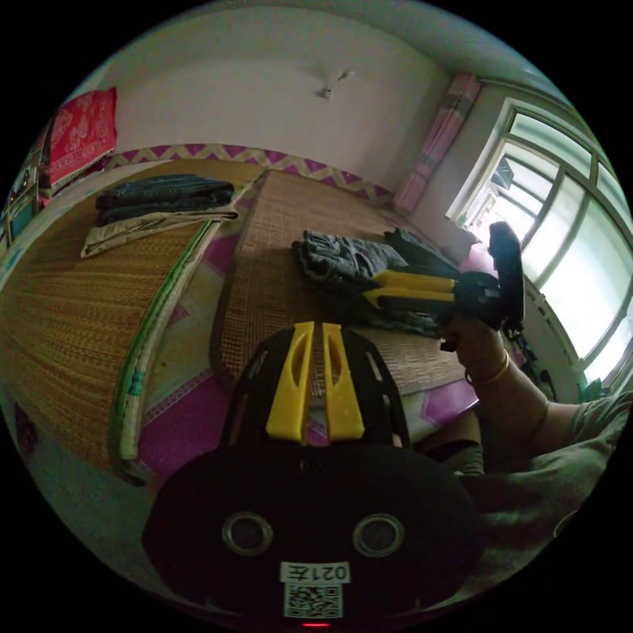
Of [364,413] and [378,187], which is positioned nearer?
[364,413]

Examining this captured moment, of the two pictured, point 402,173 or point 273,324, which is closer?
point 273,324

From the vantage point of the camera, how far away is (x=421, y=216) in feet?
5.530

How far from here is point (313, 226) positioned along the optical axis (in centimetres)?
68.8

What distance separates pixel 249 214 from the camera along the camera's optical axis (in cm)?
58.2

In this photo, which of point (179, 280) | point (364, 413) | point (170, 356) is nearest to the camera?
point (364, 413)

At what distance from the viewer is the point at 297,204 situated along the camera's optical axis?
82.8cm

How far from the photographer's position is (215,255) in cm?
39.4

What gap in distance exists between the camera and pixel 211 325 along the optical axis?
0.285 m

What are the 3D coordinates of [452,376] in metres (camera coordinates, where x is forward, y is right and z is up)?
(0.402, 0.343, -0.144)

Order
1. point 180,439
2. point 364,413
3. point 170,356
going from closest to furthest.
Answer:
point 364,413, point 180,439, point 170,356

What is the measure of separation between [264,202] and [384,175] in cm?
182.6

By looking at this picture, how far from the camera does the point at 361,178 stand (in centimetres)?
173.8

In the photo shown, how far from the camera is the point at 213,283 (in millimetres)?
343

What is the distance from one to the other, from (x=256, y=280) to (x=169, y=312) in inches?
7.27

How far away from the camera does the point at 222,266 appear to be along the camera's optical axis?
0.379m

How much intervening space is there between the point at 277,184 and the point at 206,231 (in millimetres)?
923

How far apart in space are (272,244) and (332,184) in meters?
1.862

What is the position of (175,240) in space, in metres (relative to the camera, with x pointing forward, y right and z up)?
(0.351, -0.355, 0.198)

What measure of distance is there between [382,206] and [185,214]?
211.3 centimetres

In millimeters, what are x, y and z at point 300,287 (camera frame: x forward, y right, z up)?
(408, -43, 73)

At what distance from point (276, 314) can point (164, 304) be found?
0.203m

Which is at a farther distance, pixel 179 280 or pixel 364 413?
pixel 179 280
